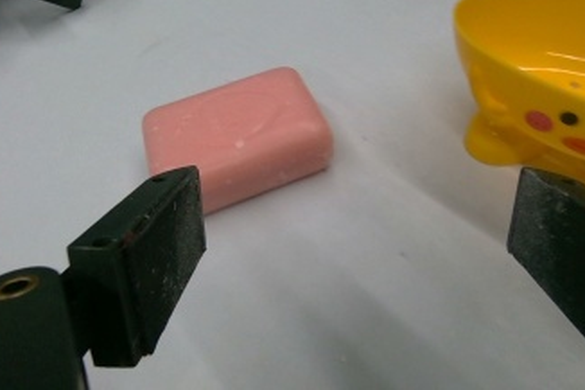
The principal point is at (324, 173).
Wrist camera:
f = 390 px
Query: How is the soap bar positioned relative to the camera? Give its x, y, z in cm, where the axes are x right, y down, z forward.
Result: (-3.5, -1.6, 16.3)
